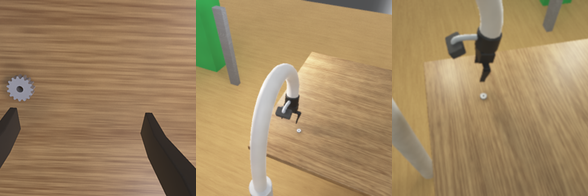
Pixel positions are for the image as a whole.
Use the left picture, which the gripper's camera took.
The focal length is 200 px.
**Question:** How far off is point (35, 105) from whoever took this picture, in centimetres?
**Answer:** 17.9 cm.

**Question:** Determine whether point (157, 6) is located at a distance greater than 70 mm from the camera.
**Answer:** Yes.

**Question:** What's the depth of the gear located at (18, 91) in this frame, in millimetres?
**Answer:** 167 mm.

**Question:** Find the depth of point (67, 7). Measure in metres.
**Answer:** 0.150 m.

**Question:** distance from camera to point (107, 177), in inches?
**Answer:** 8.4 in.

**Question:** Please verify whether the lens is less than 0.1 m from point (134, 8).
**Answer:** No.

